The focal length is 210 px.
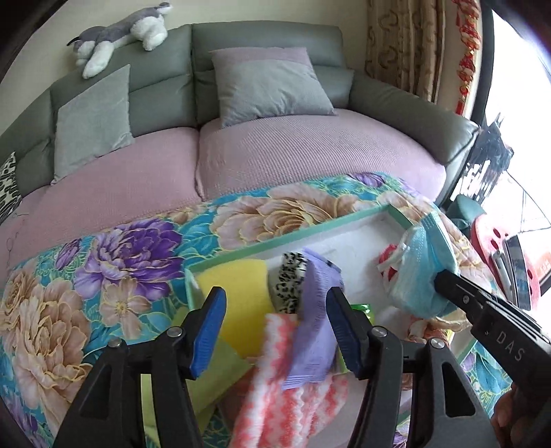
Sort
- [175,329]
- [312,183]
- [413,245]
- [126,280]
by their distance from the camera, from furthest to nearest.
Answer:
1. [312,183]
2. [126,280]
3. [413,245]
4. [175,329]

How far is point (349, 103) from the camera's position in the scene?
84.2 centimetres

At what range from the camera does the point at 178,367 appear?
59mm

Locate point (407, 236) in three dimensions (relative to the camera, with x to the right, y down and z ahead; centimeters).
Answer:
(10.7, 0.0, 14.7)

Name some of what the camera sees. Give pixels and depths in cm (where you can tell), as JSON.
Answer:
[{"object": "plush husky", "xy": [121, 34]}, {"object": "yellow sponge", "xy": [241, 293], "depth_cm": 19.1}, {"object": "pink zigzag cloth", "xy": [276, 389], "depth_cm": 12.2}, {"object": "leopard-print scrunchie", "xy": [291, 279]}, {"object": "floral quilt", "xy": [114, 276], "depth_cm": 23.0}, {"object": "purple packet", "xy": [315, 317], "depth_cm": 13.4}]

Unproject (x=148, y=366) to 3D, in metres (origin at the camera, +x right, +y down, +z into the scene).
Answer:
(-0.050, 0.051, 0.061)

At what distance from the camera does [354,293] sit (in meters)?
0.220

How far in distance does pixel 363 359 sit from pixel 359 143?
556 mm

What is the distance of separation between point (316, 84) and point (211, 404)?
35.06 inches

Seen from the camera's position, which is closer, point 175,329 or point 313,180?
point 175,329

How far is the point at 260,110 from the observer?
58.8 cm

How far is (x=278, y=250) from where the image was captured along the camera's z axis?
24.7 centimetres

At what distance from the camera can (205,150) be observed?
1.722 ft

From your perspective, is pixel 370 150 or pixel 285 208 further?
pixel 370 150

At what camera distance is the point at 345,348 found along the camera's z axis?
8.0 centimetres

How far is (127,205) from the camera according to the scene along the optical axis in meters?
0.340

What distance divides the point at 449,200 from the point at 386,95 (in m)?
0.614

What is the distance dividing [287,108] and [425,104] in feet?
1.926
